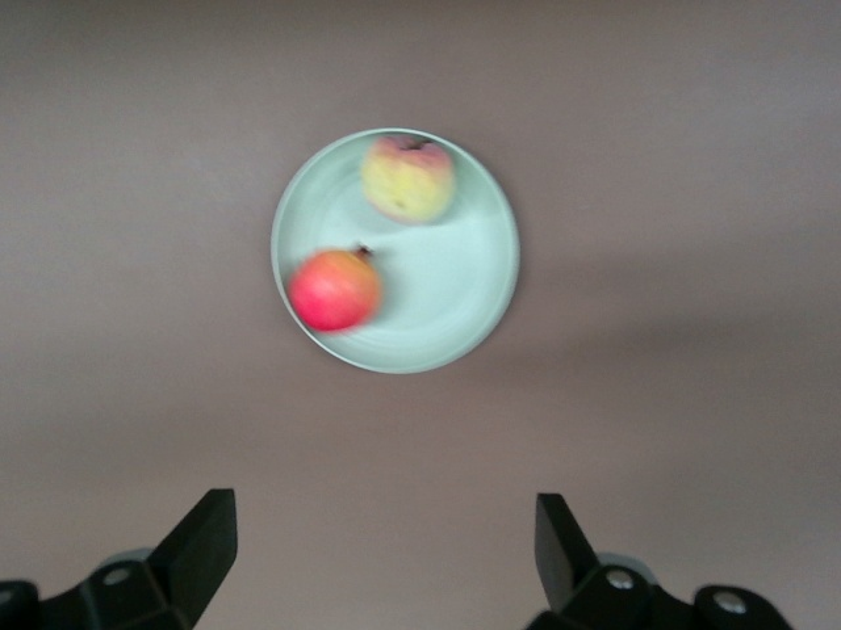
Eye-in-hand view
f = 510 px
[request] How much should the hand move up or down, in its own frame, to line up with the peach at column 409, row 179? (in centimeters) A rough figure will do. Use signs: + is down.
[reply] -14
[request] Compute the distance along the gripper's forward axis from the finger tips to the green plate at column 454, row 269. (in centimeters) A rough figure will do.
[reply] 34
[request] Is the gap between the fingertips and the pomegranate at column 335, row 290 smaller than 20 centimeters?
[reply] No
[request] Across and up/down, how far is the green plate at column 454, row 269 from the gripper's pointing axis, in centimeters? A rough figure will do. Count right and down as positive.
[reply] [4, -7]
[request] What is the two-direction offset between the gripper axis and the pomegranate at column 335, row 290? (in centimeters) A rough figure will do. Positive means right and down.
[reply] [-6, -5]
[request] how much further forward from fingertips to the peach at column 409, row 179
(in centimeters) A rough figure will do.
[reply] 27
